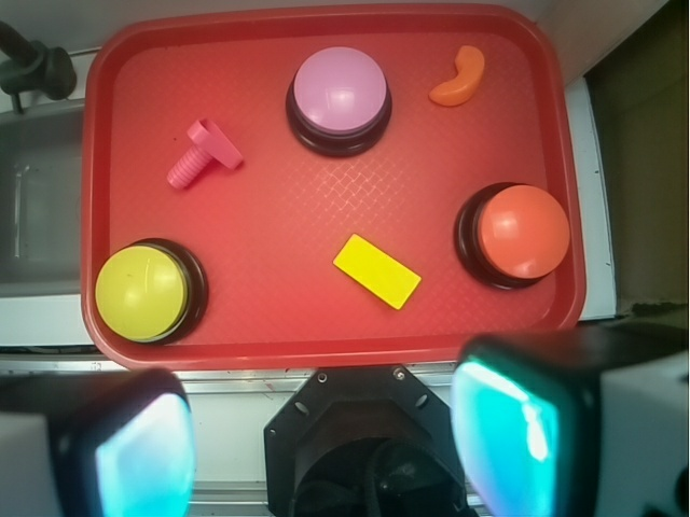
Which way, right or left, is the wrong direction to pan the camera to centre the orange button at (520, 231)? left
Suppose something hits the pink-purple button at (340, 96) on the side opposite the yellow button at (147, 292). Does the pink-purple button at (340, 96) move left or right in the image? left
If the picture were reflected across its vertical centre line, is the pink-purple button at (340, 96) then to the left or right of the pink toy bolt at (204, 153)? left
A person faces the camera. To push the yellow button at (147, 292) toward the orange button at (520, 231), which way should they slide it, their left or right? left
